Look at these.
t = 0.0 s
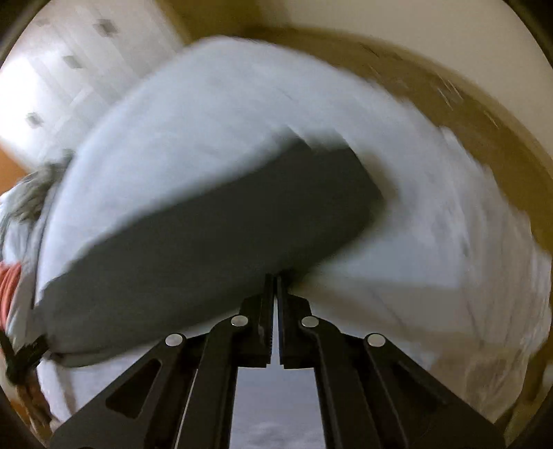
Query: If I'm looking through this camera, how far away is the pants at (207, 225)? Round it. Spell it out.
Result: seven inches
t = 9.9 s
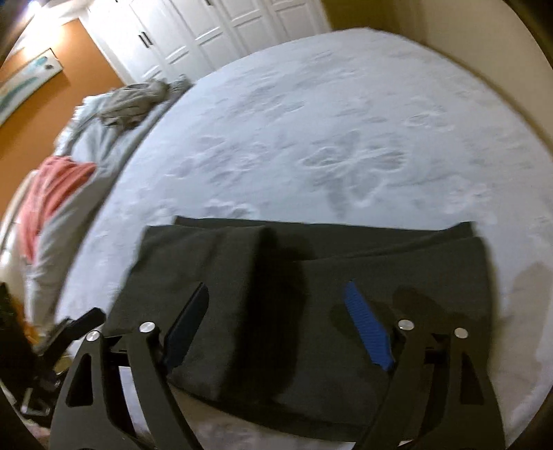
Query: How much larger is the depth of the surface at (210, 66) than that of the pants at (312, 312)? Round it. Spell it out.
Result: fifty-eight inches
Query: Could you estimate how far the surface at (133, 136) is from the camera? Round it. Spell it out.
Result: thirty-two inches
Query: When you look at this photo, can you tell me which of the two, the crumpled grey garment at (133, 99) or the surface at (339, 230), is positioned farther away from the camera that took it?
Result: the crumpled grey garment at (133, 99)
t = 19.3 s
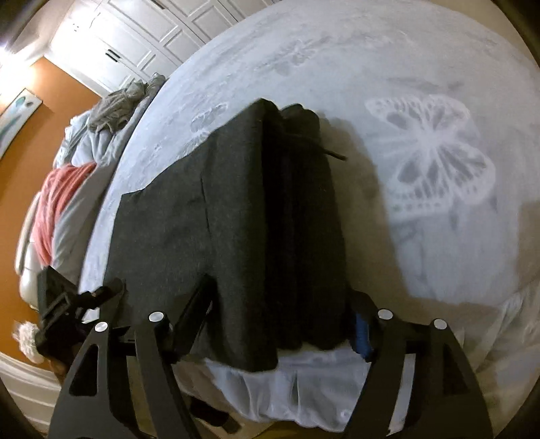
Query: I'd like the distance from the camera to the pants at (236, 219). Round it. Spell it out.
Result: four inches
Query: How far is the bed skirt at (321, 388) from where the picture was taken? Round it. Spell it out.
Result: three inches
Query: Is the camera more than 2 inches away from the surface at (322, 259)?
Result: yep
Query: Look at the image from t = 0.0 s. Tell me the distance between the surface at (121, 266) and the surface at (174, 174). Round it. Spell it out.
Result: five inches
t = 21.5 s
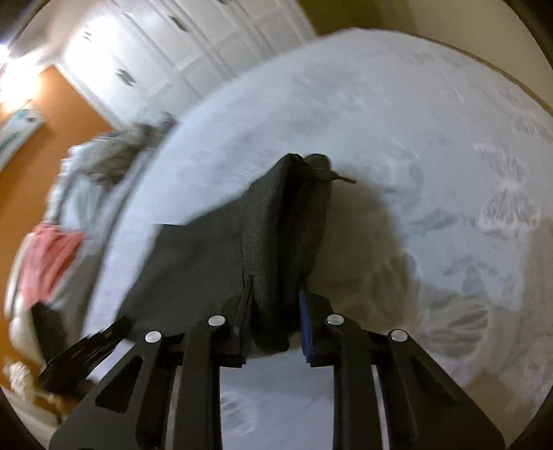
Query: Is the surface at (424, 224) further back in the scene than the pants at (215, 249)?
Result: nope
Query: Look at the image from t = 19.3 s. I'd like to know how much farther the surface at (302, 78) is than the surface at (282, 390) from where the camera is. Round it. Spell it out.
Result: four inches
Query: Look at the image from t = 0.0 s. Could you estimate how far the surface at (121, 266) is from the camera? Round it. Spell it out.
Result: eight inches
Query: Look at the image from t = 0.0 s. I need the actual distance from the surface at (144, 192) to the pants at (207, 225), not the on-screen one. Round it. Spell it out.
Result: six inches
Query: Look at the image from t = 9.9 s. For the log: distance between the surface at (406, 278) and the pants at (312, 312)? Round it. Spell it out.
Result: three inches
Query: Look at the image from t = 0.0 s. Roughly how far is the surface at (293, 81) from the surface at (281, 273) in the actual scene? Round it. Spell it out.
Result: ten inches
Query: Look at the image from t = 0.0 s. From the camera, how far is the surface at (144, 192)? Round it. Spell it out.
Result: ten inches
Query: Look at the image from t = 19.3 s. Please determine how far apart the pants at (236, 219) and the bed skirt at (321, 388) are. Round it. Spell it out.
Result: four inches
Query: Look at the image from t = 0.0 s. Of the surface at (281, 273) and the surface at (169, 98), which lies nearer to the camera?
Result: the surface at (281, 273)
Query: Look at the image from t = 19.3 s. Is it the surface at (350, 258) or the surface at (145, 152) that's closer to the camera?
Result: the surface at (350, 258)
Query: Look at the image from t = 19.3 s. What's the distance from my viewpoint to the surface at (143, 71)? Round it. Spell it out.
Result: sixty-two inches
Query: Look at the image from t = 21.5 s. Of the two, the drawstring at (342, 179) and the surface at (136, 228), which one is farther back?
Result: the surface at (136, 228)
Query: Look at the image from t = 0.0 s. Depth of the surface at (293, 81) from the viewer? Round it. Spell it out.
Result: ten inches
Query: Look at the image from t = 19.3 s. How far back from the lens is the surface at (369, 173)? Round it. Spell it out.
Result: five inches
